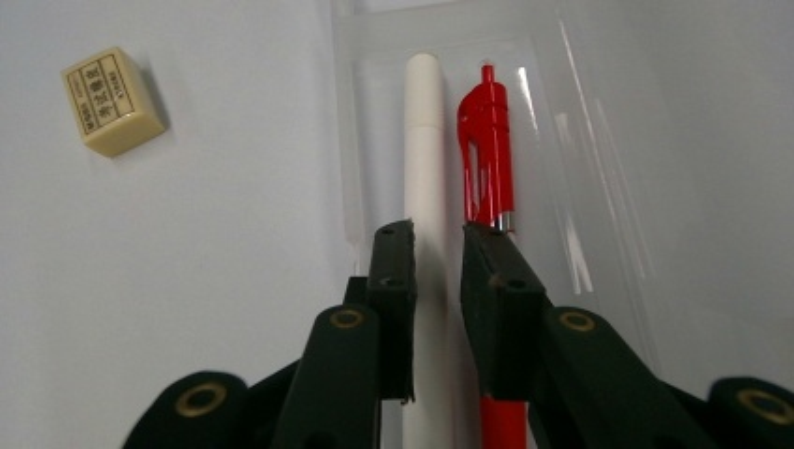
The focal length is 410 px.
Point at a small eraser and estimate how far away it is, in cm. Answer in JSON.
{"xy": [111, 101], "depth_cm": 13.8}
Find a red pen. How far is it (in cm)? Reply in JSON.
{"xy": [485, 148], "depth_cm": 12.3}
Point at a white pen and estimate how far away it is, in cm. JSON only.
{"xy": [426, 169], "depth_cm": 11.2}
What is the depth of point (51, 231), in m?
0.140
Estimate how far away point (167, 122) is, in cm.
14.8
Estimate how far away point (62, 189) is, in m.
0.144
